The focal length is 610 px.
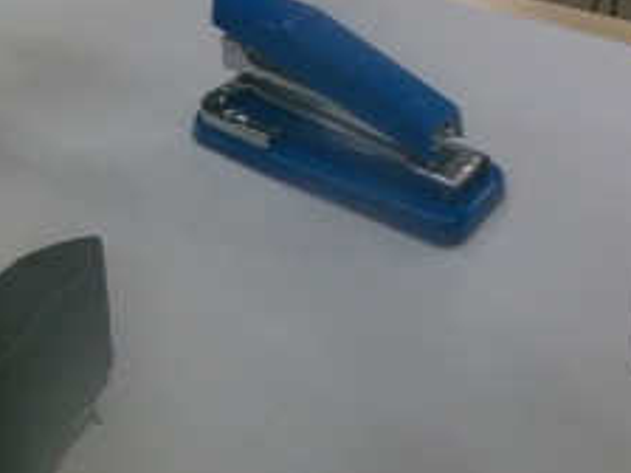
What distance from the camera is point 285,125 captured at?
9.87 inches

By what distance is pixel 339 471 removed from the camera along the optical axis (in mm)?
155

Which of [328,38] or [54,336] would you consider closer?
[54,336]

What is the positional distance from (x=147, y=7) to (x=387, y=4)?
158mm

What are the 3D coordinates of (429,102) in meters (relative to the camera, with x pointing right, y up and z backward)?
(0.042, 0.049, -0.222)

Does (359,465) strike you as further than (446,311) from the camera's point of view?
No

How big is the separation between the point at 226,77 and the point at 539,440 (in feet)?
0.774

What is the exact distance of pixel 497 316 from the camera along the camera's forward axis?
194mm

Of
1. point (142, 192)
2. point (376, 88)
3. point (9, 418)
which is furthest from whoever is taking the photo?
point (142, 192)

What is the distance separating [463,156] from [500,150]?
0.048 metres

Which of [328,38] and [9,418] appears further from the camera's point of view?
[328,38]

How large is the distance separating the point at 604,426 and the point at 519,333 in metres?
0.036

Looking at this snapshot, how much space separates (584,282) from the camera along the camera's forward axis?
0.206 meters

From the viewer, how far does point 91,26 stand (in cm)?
37.3

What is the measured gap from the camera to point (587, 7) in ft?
4.332

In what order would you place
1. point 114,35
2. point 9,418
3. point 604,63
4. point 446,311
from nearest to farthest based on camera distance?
point 9,418, point 446,311, point 604,63, point 114,35

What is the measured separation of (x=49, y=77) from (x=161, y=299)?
0.602 feet

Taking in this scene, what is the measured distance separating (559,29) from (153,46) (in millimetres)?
244

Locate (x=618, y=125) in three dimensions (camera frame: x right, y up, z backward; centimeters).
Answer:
(14.3, 5.3, -28.5)

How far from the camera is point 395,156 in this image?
228 millimetres

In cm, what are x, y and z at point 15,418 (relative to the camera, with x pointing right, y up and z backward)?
(-3.3, -2.0, -6.8)

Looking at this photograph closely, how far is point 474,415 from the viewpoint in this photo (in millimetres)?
168

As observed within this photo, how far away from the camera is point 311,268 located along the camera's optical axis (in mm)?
211
